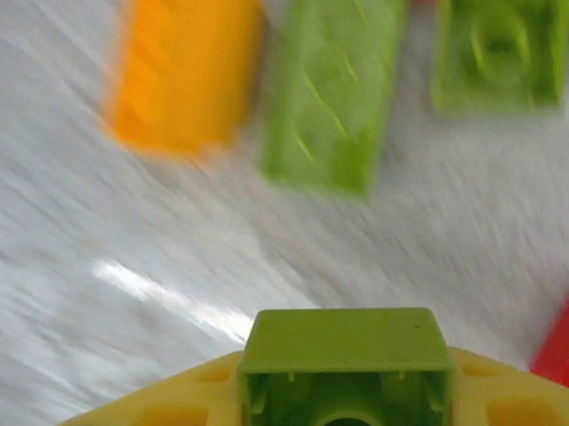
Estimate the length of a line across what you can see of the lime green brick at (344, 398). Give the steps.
Actual size ≈ 3.2 cm
Endpoints: (241, 398), (450, 398)
Size in the image = 450 − 241 = 209 px
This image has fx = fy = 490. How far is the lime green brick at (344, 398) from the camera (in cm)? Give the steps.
Depth = focal length × actual size ÷ size in the image = 490 × 3.2 ÷ 209 = 7.5 cm
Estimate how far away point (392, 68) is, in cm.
13.1
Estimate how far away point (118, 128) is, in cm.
12.5
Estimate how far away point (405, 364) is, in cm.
7.1
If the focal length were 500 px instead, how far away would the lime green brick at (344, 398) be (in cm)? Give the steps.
Depth = focal length × actual size ÷ size in the image = 500 × 3.2 ÷ 209 = 7.7 cm
